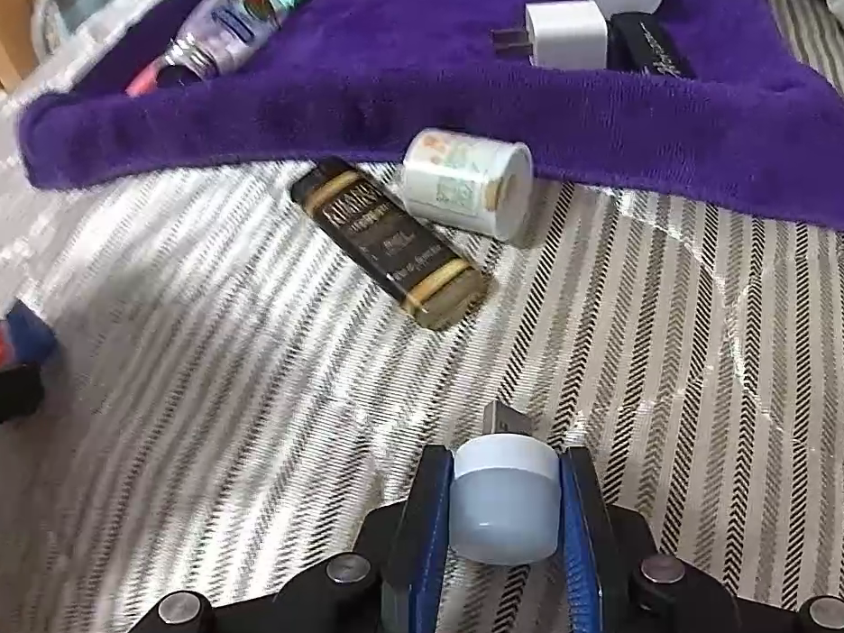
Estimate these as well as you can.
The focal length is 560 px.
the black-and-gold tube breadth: 2.1 centimetres
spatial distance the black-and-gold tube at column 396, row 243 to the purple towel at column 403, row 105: 4.8 centimetres
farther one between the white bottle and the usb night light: The white bottle
